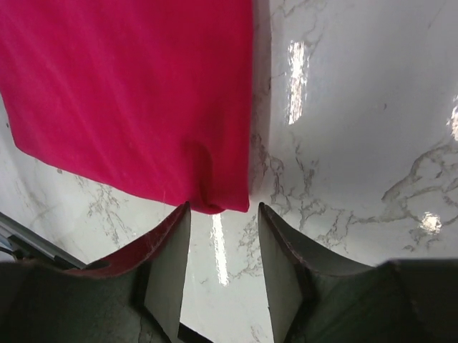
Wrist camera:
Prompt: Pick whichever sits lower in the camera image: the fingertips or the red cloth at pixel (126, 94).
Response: the fingertips

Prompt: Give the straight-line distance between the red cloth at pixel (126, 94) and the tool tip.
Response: 0.081 m

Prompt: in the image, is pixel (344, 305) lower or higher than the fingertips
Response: lower

